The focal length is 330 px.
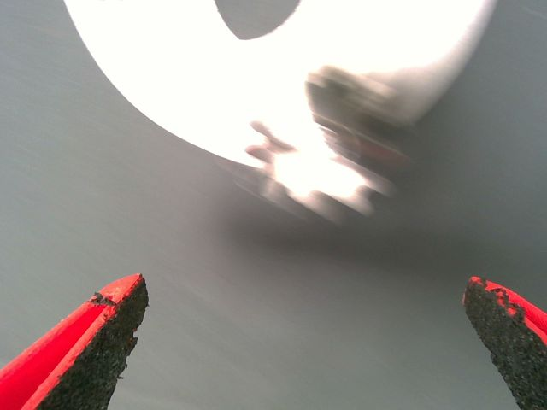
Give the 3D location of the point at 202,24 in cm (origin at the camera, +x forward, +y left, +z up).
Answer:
(11.9, 2.8, 6.4)

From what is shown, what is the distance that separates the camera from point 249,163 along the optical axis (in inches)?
5.43

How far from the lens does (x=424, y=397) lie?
192 mm

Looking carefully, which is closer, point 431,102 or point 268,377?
point 431,102

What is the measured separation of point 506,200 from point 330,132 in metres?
0.084

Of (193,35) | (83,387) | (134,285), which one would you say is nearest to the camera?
(83,387)

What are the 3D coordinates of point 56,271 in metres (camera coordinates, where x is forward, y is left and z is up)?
(0.180, 0.123, -0.039)

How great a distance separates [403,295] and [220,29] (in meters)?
0.147

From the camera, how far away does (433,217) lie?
0.148 meters

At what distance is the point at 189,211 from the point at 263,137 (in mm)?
54

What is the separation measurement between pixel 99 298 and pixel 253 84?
0.292 feet

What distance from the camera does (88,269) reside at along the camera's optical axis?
0.177 meters

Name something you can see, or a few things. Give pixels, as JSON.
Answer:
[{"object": "larger gear", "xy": [328, 150]}]

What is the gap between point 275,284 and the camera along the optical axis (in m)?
0.168

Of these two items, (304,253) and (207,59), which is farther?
(304,253)

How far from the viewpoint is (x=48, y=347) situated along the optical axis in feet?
0.216

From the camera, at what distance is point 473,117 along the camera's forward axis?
0.425 feet

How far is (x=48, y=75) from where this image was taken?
0.448ft
